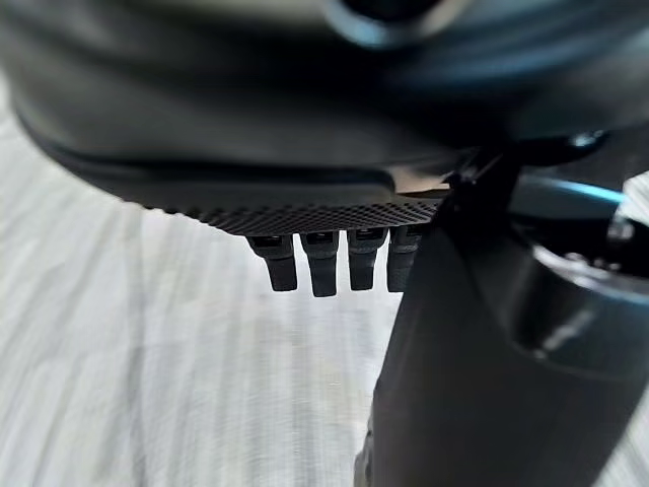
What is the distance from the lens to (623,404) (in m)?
0.057

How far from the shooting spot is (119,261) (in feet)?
2.409

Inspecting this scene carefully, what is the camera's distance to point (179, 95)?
1.94 inches

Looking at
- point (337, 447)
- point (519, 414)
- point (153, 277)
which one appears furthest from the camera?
point (153, 277)

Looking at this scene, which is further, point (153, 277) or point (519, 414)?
point (153, 277)

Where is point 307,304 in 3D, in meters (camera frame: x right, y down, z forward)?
(-0.063, 0.099, 0.617)

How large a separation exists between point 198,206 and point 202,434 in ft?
1.907

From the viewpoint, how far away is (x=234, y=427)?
0.519m

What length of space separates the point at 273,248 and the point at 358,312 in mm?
492

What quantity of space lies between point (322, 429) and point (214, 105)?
0.553 meters

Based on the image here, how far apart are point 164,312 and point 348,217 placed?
687 millimetres

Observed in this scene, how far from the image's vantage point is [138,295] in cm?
67.8

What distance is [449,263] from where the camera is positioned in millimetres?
66

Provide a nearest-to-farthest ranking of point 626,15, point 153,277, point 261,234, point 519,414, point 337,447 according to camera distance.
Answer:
point 626,15, point 519,414, point 261,234, point 337,447, point 153,277

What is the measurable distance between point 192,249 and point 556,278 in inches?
30.32

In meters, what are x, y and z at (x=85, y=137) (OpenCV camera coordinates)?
(-0.046, -0.021, 0.055)

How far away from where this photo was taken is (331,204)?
72 millimetres

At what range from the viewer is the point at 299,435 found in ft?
1.659

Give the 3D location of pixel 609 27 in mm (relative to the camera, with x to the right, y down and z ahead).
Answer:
(38, -32, 42)

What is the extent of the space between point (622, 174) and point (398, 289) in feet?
0.304

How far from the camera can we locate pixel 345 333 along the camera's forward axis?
583 millimetres

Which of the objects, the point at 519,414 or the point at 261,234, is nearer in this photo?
the point at 519,414

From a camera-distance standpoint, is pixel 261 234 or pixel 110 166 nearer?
pixel 110 166
